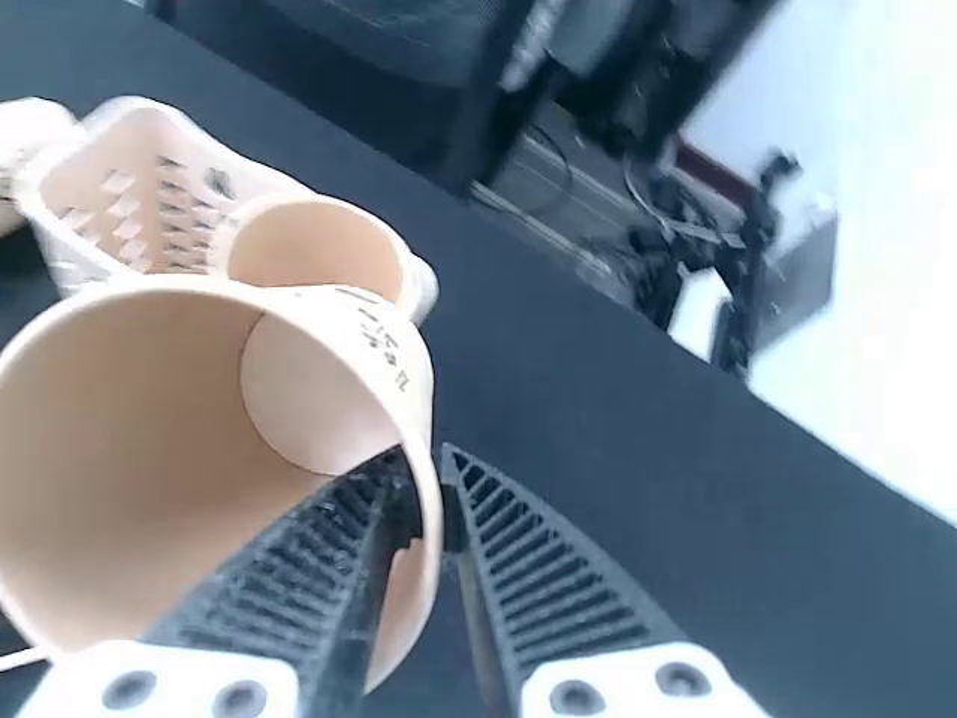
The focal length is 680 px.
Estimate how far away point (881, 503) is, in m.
0.503
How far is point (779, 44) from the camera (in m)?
1.458
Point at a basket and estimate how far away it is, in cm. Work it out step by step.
Pixel: (124, 201)
Edges: (50, 265), (217, 142)
Apparent span = sqrt((217 - 50)^2 + (265 - 142)^2) = 207 px
Actual span ≈ 8.6 cm
Depth = focal length * actual span / apparent span = 680 * 8.6 / 207 = 28.3 cm
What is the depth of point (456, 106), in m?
0.782
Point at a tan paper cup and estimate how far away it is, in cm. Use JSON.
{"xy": [198, 434], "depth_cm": 17.2}
